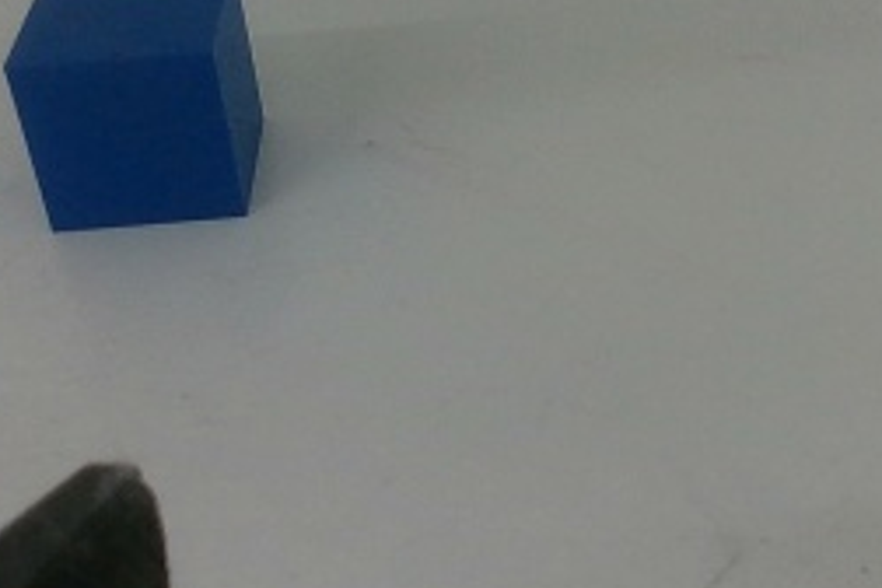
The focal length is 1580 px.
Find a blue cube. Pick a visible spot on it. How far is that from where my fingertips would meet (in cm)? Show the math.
Where the fingertips would meet: pixel (638, 585), depth: about 11.9 cm
Blue cube: pixel (138, 96), depth: about 39.2 cm
Ahead = object depth - fingertip depth = 39.2 - 11.9 = 27.3 cm
Right of the fingertips: about -10.7 cm
Down from the fingertips: about -4.7 cm
Total distance = sqrt(ahead^2 + right^2 + down^2) = sqrt(27.3^2 + (-10.7)^2 + (-4.7)^2) = 29.7 cm
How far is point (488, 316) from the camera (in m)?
0.376
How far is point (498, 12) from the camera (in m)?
0.506
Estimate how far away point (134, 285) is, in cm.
39.3
